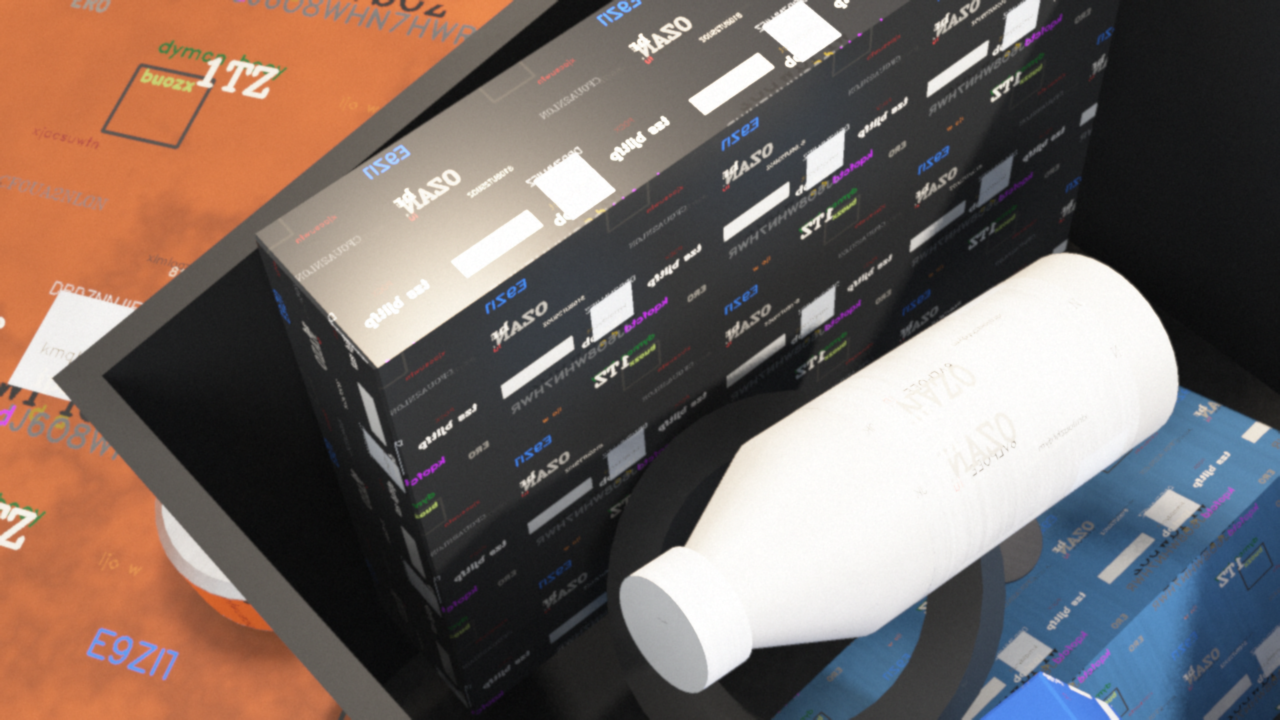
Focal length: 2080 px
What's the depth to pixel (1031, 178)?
624 millimetres
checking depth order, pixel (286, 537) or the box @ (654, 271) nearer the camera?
the box @ (654, 271)
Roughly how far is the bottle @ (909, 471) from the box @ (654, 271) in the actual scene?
82 millimetres
